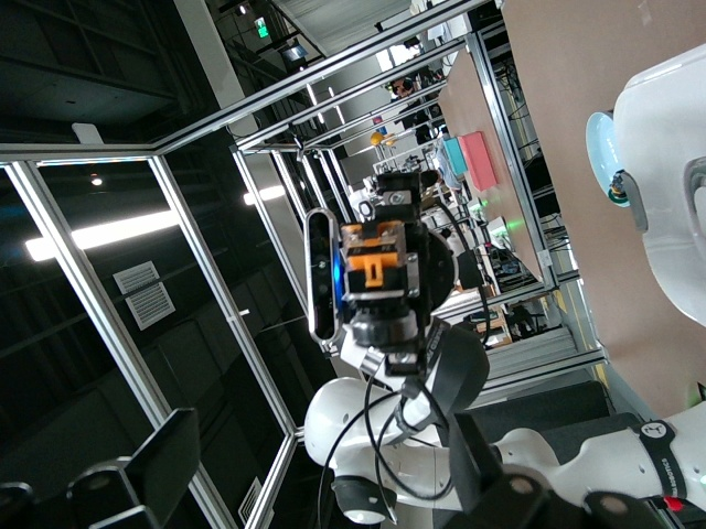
**What's the distance to the point at (x=610, y=142) from the camera position? (Unit: centimetres) Round it.**
77

**The point at (x=148, y=379) and the point at (x=102, y=497): distance? (Unit: centimetres) Round it.**
99

**Check: the point at (x=102, y=497) nearer than 16 centimetres to camera?**
Yep.

**Between the point at (x=148, y=379) and the point at (x=442, y=364), what's closest to the camera?**
point at (x=442, y=364)

